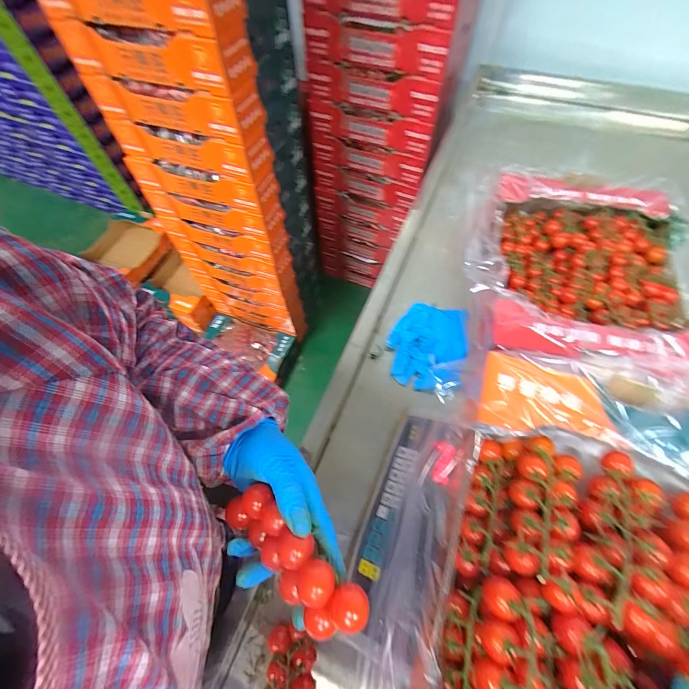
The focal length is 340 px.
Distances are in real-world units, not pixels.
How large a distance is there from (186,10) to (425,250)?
587 millimetres

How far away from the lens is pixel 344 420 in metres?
0.537

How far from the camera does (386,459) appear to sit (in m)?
0.472

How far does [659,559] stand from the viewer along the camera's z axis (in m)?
0.262

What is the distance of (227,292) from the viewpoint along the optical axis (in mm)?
1288

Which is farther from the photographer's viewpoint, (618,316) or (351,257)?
(351,257)

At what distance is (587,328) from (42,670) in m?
0.596

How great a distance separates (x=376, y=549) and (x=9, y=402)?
1.252 ft

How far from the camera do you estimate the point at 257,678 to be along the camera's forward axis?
1.272 feet

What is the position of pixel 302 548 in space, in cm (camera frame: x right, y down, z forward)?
(-2.9, 14.1, 23.3)

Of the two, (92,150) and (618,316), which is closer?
(618,316)

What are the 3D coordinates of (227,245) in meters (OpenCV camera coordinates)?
(-0.362, -0.303, 1.038)

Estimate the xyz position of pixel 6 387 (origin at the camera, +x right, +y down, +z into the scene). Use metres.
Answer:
(-0.156, 0.020, 0.156)

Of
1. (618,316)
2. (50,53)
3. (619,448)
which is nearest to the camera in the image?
(619,448)

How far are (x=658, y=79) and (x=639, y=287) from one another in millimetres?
1247

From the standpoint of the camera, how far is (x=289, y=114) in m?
0.912

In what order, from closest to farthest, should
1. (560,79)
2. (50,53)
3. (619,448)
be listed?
(619,448) < (560,79) < (50,53)

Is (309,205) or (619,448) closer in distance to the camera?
(619,448)

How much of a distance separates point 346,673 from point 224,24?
0.974 meters

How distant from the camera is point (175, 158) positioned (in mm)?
840

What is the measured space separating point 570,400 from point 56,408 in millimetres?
395

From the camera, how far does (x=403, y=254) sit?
62.3cm

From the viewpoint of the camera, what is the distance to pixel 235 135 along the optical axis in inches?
28.26
